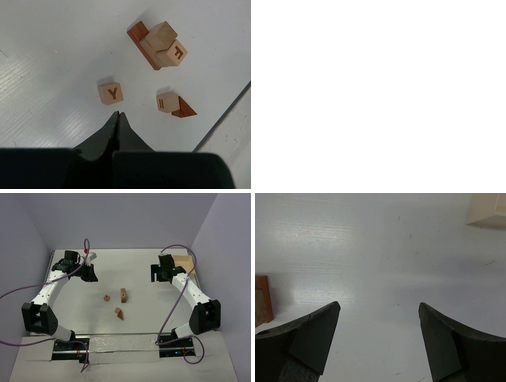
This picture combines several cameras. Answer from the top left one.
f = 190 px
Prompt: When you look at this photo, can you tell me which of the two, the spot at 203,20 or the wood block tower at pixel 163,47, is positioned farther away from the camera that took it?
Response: the spot at 203,20

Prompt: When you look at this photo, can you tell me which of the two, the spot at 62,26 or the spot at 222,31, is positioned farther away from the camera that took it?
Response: the spot at 222,31

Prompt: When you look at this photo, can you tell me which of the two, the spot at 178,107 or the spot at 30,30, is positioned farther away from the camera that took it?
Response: the spot at 178,107

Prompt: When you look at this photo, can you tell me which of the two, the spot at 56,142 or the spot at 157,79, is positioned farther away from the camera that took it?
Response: the spot at 157,79

